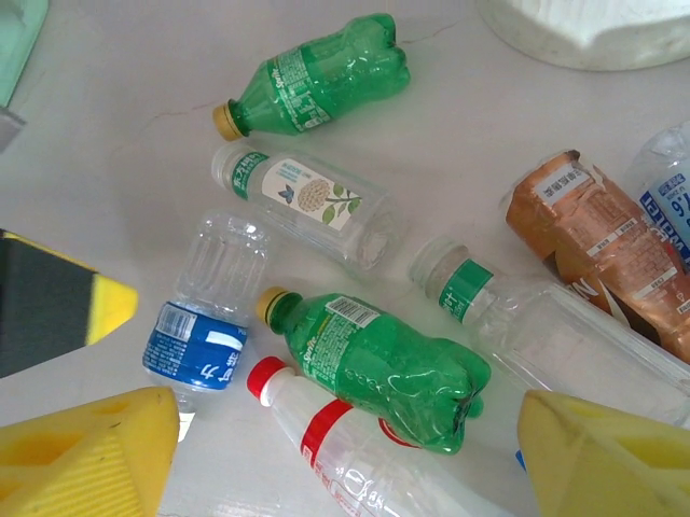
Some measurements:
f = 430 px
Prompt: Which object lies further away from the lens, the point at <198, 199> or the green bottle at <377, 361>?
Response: The point at <198, 199>

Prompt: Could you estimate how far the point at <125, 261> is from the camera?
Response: Approx. 38.9cm

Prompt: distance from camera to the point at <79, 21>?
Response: Approx. 52.1cm

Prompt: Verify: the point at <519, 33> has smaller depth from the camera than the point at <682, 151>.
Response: No

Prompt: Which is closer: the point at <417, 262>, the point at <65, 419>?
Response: The point at <65, 419>

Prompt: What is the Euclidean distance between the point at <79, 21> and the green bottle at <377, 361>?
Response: Approx. 57.2cm

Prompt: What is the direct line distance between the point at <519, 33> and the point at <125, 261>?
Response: Approx. 37.7cm

